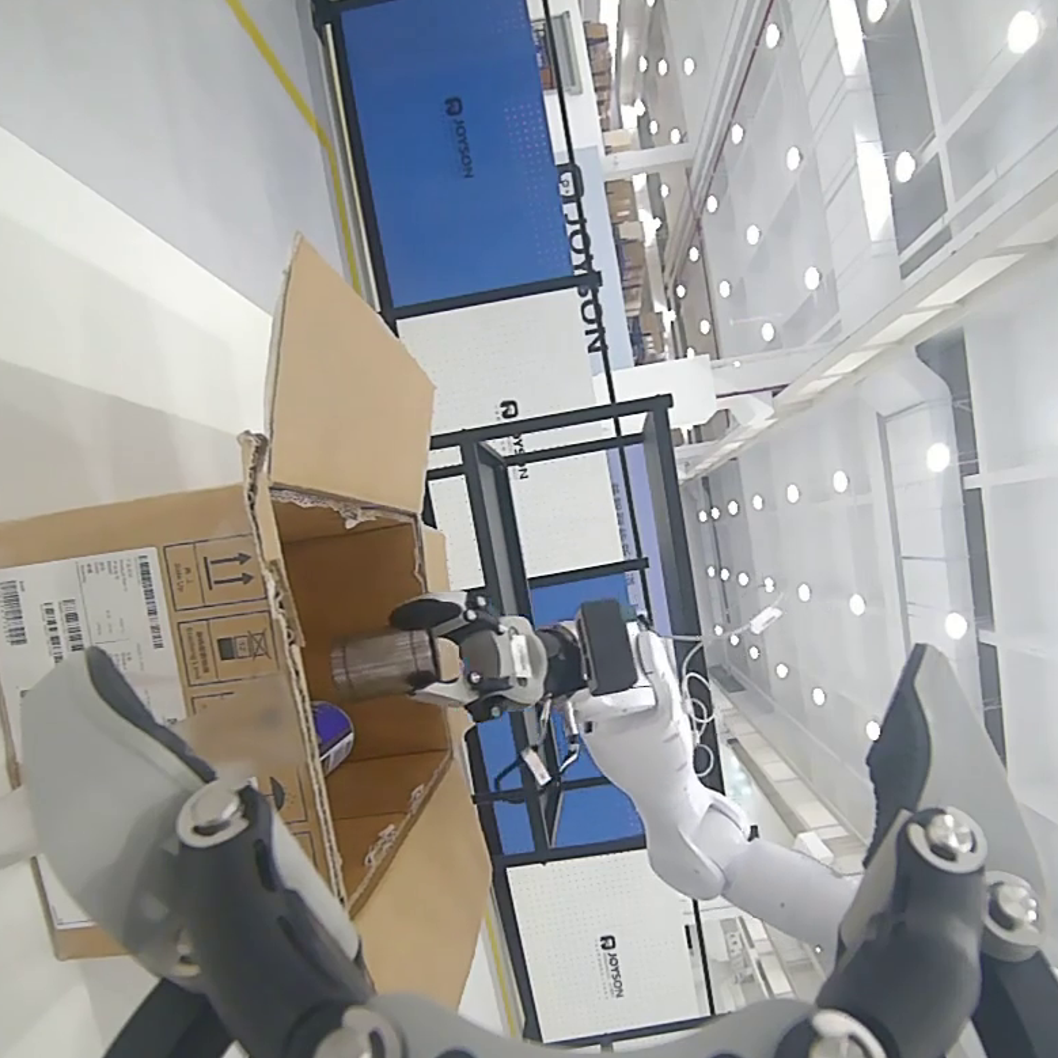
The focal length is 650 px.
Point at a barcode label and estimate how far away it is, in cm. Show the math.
Location: (8, 591)
Edge pixels: (8, 580), (17, 646)
Apparent size = √((17 - 8)² + (646 - 580)²) = 67 px
Physical size ≈ 3.3 cm
Depth = focal length × physical size / apparent size = 650 × 3.3 / 67 = 32.0 cm
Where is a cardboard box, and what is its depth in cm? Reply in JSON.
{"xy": [219, 600], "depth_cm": 31.4}
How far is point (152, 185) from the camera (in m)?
1.566
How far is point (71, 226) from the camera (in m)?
0.411
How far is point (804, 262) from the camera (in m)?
5.591
